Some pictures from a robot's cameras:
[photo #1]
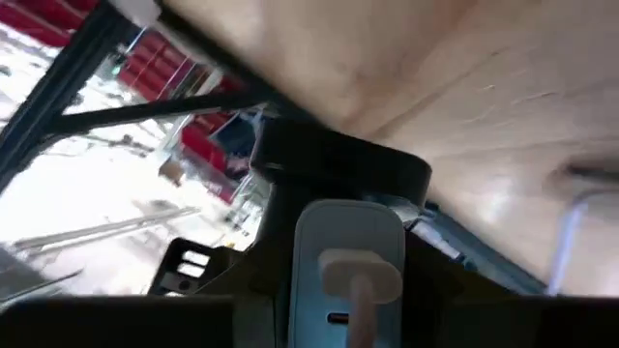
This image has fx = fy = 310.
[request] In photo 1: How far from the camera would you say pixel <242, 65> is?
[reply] 390 mm
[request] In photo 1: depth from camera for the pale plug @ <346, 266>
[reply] 73 mm
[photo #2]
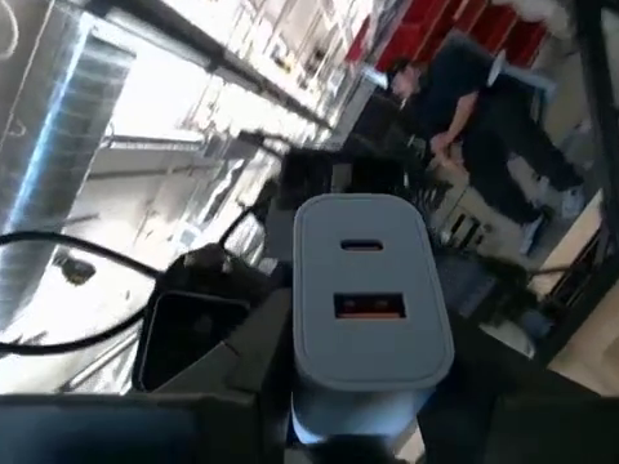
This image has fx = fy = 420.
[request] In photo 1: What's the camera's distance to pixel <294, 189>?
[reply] 137 mm
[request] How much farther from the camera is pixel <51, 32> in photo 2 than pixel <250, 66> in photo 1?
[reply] 1822 mm
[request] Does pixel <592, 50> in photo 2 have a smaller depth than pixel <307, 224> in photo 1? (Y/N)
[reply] N
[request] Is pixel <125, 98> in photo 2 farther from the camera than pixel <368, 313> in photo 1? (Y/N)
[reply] Y
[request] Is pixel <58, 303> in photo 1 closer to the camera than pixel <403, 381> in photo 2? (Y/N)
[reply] Y
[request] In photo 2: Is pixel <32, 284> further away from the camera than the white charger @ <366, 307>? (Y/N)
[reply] Y
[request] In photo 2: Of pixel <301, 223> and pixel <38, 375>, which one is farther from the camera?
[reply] pixel <38, 375>
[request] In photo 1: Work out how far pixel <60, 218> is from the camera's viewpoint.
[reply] 3032 mm
